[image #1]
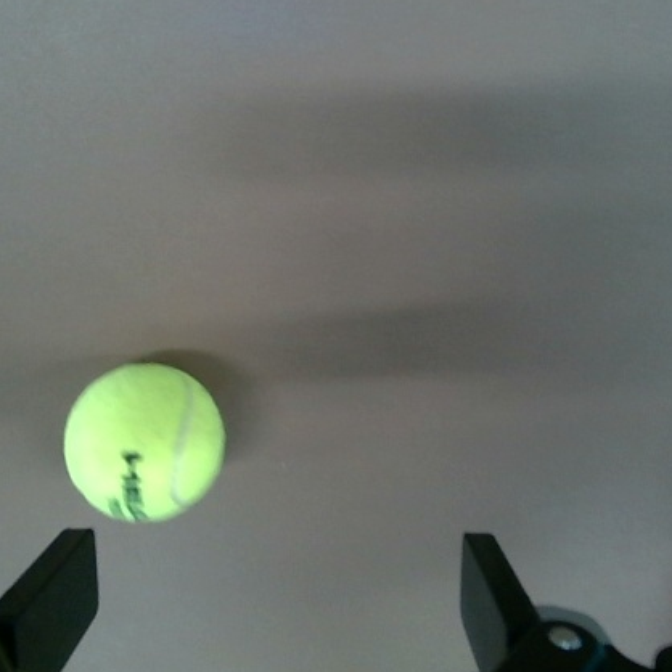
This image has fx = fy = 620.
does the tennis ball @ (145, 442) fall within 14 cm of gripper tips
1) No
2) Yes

2

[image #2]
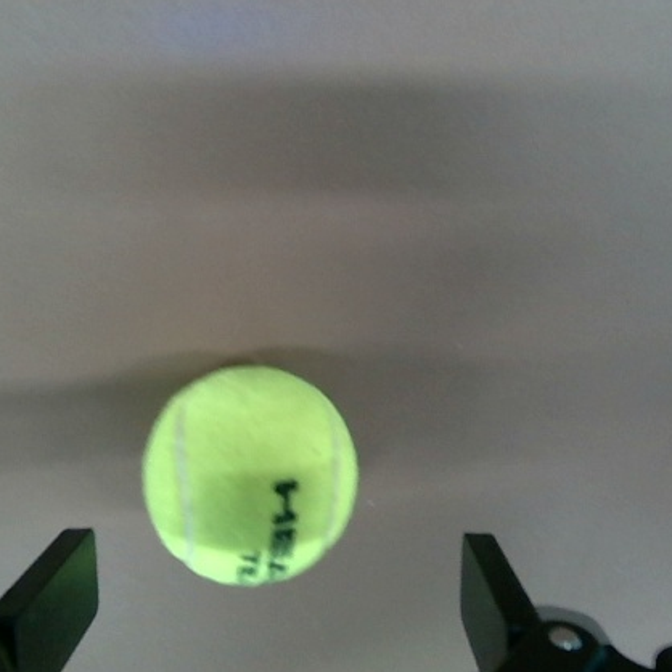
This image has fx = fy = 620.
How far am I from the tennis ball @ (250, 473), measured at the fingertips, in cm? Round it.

2 cm

